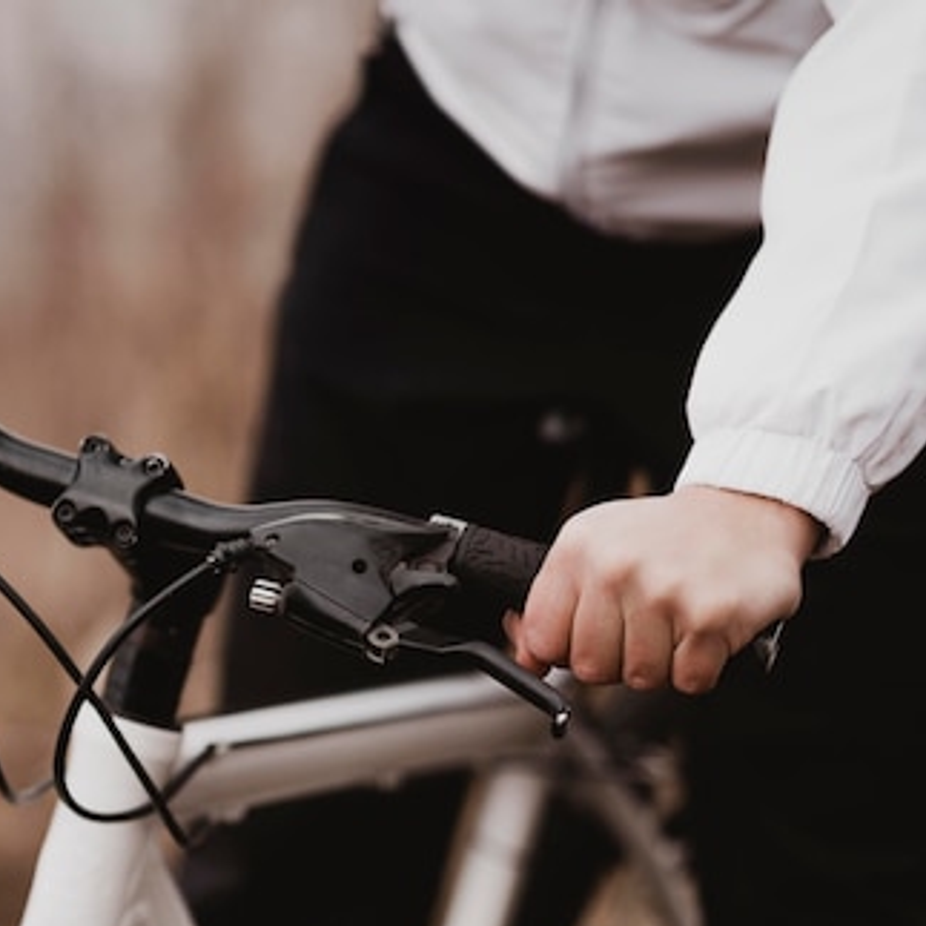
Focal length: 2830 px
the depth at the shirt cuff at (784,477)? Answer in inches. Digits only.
44.4
